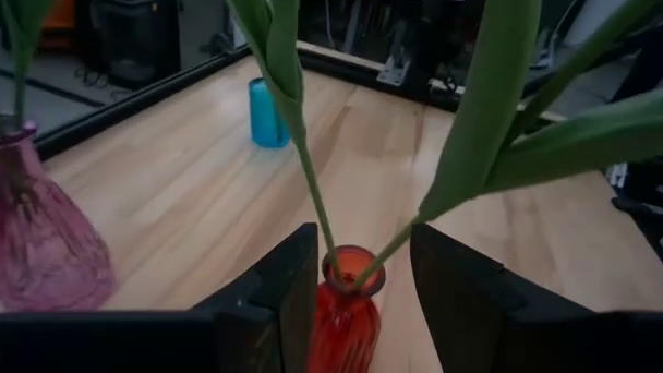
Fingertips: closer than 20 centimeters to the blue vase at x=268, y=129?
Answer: no
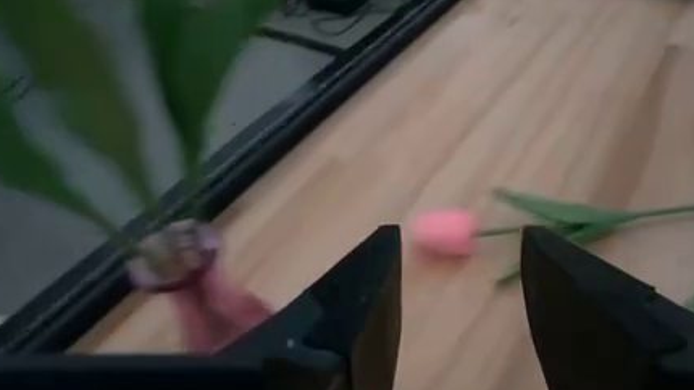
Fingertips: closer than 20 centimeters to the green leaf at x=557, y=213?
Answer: no
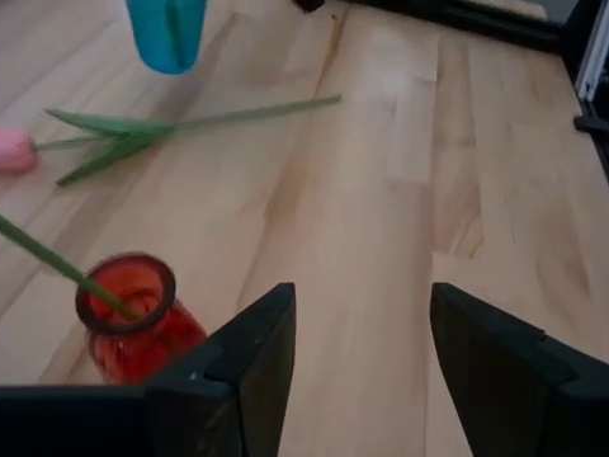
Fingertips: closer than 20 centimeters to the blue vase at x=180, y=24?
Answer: no
